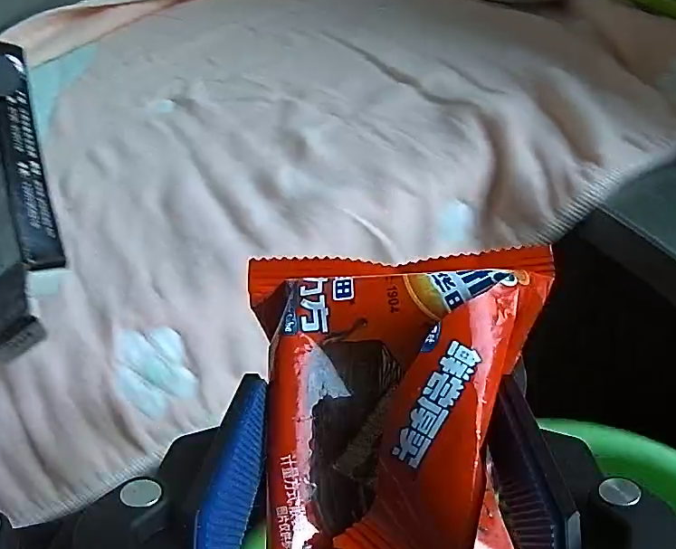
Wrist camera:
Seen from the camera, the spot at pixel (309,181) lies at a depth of 303 mm.
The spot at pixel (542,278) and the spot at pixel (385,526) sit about 63 mm from each other.
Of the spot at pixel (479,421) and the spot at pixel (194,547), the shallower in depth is the spot at pixel (194,547).
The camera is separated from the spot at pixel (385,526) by 100 mm.
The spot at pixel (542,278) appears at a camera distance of 118 mm.
